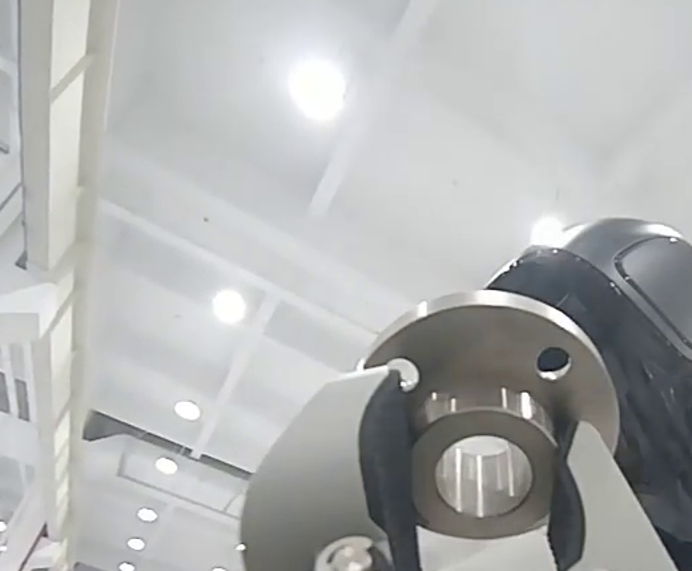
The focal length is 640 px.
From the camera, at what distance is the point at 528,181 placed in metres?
5.138

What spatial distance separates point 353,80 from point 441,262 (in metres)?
1.625

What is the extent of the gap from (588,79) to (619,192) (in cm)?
88.6

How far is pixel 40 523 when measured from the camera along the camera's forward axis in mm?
7740

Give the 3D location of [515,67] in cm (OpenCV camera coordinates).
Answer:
(118.7, -151.9, 473.3)

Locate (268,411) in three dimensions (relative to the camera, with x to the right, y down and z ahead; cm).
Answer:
(-91.9, 145.1, 757.3)

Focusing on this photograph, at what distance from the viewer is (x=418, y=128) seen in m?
5.170

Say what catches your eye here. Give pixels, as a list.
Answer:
- round steel flange (494, 398)

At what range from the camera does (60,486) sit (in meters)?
7.867

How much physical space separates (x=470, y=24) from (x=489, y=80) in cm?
37.5

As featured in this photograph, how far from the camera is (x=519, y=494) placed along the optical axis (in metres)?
0.127

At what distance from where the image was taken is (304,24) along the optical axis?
496.9 cm

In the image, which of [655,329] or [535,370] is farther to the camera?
[655,329]

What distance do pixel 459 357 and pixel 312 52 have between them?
204.88 inches

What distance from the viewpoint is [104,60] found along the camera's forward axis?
538.9 cm

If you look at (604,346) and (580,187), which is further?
(580,187)

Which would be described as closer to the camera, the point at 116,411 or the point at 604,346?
the point at 604,346

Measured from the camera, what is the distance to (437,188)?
17.717ft
